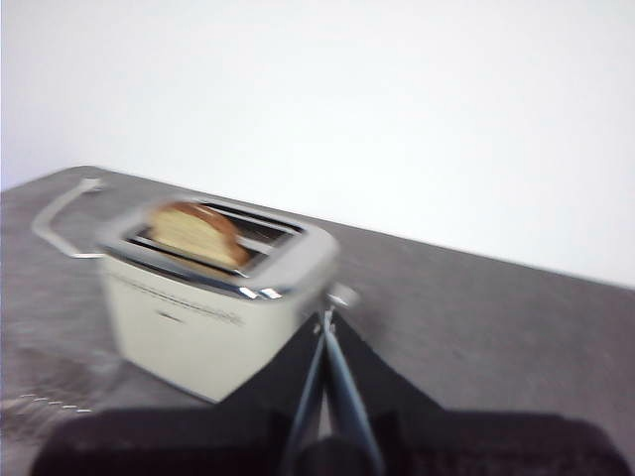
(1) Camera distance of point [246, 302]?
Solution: 39.7 cm.
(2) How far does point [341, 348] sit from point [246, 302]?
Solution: 30.5 cm.
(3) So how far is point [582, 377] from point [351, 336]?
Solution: 56.3 cm.
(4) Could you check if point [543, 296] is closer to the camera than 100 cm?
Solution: Yes.
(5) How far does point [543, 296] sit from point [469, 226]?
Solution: 16.6 cm.
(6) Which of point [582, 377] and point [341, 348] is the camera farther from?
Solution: Point [582, 377].
